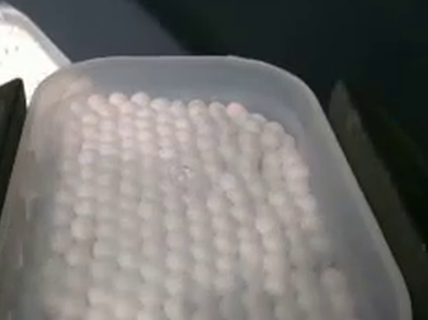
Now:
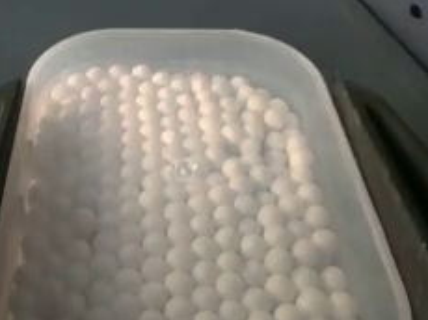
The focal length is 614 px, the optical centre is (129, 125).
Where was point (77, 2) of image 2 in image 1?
out of view
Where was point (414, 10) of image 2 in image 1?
out of view
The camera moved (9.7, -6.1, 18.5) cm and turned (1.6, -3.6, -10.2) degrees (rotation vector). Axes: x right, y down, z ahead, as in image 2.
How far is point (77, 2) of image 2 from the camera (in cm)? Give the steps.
In image 1: out of view, so can't triangulate
Depth ≈ 24.3 cm
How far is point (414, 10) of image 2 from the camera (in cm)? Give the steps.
In image 1: out of view, so can't triangulate
Depth ≈ 22.3 cm
